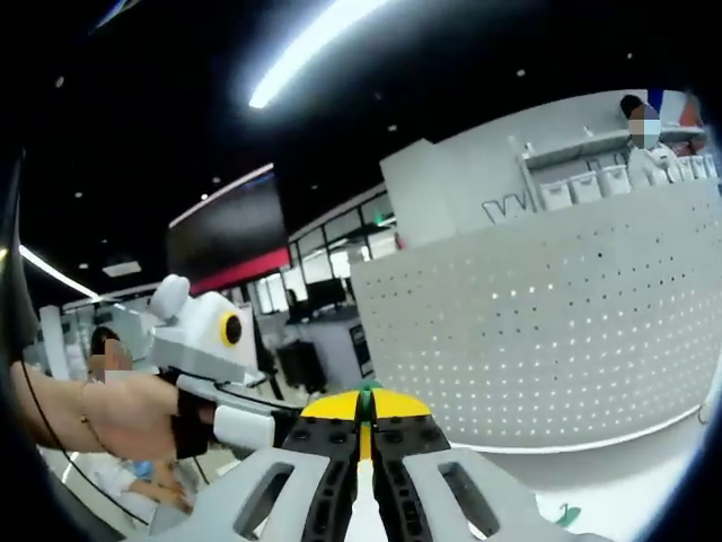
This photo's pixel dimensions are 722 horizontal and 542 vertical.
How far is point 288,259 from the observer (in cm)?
64.9

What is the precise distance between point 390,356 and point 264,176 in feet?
2.086

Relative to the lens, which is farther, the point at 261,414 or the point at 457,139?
the point at 457,139

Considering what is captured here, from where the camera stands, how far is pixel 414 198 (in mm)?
2838

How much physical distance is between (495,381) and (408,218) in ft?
9.228

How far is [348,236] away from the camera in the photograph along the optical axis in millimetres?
4552

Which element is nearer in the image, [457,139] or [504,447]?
[504,447]

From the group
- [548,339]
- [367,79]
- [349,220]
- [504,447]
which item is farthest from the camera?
[349,220]

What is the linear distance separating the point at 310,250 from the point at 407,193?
9.906ft

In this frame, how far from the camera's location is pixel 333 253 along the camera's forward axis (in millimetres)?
4850

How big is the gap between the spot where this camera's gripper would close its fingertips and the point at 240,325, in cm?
11.7

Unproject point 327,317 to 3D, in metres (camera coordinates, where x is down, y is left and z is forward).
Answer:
(0.444, 0.430, 2.700)

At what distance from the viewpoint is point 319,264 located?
5.152 meters

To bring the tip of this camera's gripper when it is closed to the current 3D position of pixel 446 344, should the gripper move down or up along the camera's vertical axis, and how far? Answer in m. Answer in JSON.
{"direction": "down", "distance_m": 0.044}

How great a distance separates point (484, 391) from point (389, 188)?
3067 mm

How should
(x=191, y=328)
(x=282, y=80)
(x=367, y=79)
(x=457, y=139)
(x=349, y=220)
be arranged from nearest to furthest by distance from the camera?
(x=191, y=328) → (x=282, y=80) → (x=367, y=79) → (x=457, y=139) → (x=349, y=220)

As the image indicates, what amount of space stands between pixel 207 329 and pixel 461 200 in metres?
2.985

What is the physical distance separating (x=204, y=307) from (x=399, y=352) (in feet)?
1.067

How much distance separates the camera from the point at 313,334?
2563mm

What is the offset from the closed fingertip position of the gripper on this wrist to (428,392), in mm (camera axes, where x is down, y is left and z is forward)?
(139, -96, 241)

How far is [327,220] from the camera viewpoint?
4837 mm

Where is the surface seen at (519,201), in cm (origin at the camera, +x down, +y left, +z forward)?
(-86.6, -172.1, 217.0)

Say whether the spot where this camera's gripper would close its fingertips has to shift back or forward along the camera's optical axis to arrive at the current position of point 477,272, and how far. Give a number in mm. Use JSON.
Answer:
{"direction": "forward", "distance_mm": 163}

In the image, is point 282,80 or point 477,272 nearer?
point 477,272

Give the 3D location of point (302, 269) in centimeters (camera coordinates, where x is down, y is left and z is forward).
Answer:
(-23.0, 146.5, 549.7)

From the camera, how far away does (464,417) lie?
32.8cm

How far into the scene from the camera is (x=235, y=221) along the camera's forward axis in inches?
26.53
